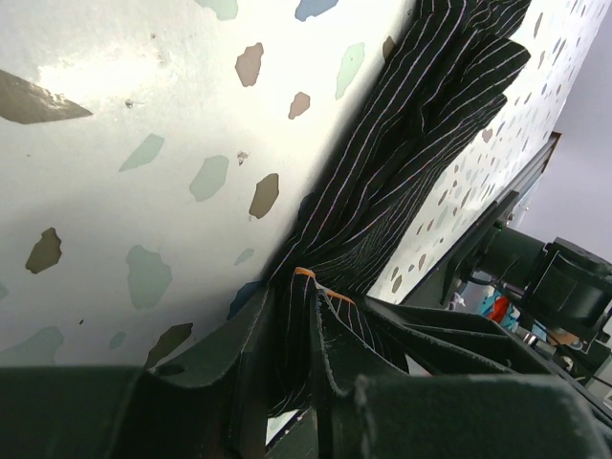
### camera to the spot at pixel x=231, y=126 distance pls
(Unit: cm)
10.0

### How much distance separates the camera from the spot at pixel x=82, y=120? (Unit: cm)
7.2

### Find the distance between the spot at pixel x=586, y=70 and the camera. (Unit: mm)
539

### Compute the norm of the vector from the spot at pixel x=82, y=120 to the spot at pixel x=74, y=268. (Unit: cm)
3.4

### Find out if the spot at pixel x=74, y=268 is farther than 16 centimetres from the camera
No

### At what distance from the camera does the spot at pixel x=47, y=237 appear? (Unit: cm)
7.7

